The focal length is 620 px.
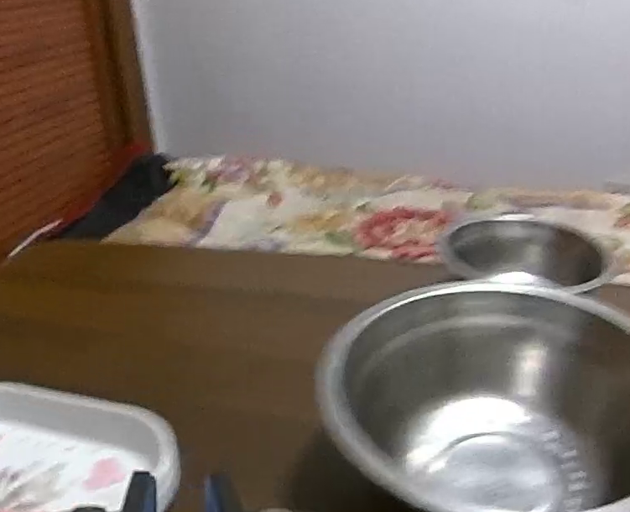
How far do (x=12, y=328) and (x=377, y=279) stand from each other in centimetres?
27.6

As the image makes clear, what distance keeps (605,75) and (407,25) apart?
67.2 centimetres

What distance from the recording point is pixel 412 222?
123.5cm

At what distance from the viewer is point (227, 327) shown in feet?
1.310

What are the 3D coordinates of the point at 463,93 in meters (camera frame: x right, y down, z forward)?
(0.508, -0.544, 1.964)

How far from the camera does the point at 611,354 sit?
27.9 cm

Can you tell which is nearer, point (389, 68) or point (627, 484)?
point (627, 484)

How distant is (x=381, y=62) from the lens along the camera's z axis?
78.81 inches

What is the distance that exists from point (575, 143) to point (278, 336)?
72.17 inches

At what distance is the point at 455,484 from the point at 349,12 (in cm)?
193.2

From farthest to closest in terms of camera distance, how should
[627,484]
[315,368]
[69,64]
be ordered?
[69,64] → [315,368] → [627,484]

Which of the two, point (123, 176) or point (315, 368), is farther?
point (123, 176)

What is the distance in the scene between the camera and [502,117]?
195.7 centimetres

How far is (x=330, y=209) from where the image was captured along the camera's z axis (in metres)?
1.318

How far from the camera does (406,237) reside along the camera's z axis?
117.2 centimetres

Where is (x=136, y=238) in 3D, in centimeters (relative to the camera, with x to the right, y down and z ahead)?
(-33.5, -3.6, 112.4)

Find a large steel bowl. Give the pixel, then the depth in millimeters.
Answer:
(511,403), 303 millimeters

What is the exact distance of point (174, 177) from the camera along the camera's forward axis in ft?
4.456
